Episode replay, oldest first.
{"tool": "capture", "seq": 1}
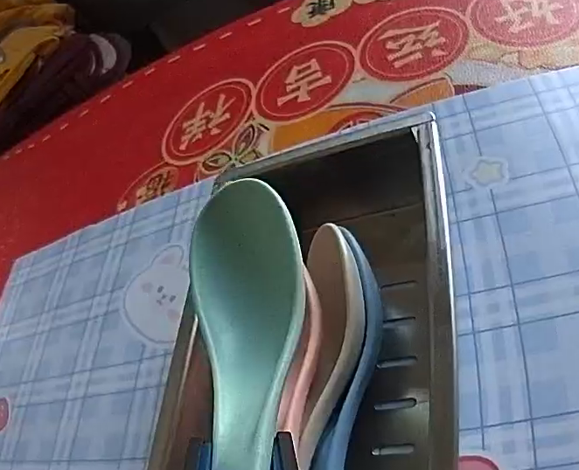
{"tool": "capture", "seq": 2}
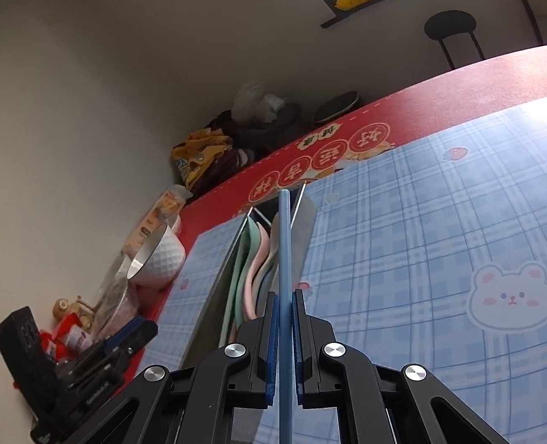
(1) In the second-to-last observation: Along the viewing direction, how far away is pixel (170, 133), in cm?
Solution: It's 38 cm away.
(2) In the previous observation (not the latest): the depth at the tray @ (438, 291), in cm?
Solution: Maybe 15 cm.
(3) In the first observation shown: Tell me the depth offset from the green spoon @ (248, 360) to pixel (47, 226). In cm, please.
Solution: I'd say 26 cm.
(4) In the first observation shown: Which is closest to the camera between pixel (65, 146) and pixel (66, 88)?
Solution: Pixel (65, 146) is closer to the camera.
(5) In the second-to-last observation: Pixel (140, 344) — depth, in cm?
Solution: Somewhere near 25 cm.
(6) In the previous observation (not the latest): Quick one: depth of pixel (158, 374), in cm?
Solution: The camera is 23 cm from pixel (158, 374).
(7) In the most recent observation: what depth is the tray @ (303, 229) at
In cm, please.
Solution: Estimated at 28 cm.
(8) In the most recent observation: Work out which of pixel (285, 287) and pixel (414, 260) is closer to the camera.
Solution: Pixel (285, 287), by the look of it.
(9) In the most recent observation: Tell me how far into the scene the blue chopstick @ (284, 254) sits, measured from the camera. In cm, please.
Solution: 13 cm.
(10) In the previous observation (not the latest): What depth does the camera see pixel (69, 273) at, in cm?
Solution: Its depth is about 33 cm.
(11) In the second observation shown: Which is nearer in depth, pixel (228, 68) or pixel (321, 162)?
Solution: Pretty sure it's pixel (321, 162).
